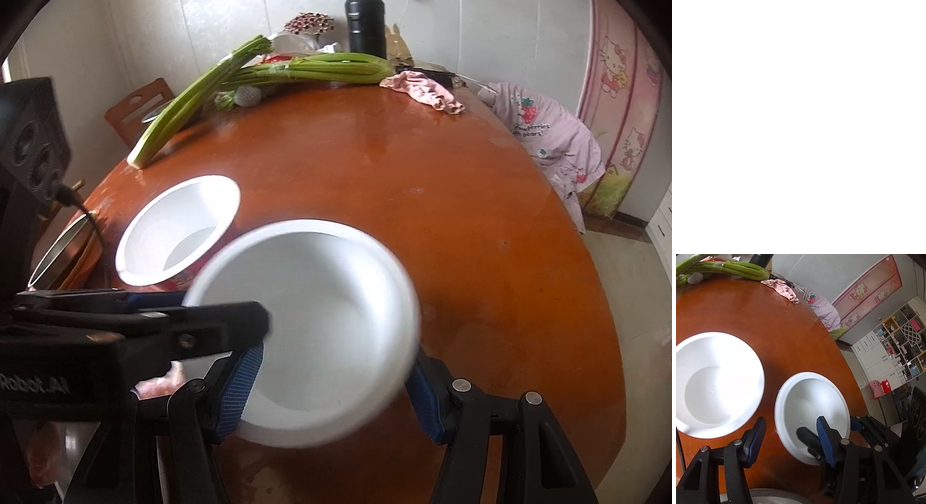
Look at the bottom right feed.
distance camera the larger bowl at column 711, row 384
A rough figure will do. Answer in a sentence.
The larger bowl at column 711, row 384 appears at a camera distance of 12cm.
distance camera the smaller bowl at column 809, row 396
A rough figure will do. Answer in a sentence.
The smaller bowl at column 809, row 396 appears at a camera distance of 16cm.
distance camera the surface at column 789, row 294
A rough figure will do. Answer in a sentence.
The surface at column 789, row 294 appears at a camera distance of 38cm.
distance camera the round brown table at column 755, row 317
A rough figure will do. Answer in a sentence.
The round brown table at column 755, row 317 appears at a camera distance of 23cm.
distance camera the surface at column 882, row 418
A rough figure will do. Answer in a sentence.
The surface at column 882, row 418 appears at a camera distance of 241cm.
distance camera the surface at column 805, row 356
A rough figure will do. Answer in a sentence.
The surface at column 805, row 356 appears at a camera distance of 26cm.
Which sits in front relative to the camera, the surface at column 821, row 325 or the surface at column 738, row 351? Answer in a sentence.
In the comparison between the surface at column 821, row 325 and the surface at column 738, row 351, the closer to the camera is the surface at column 738, row 351.
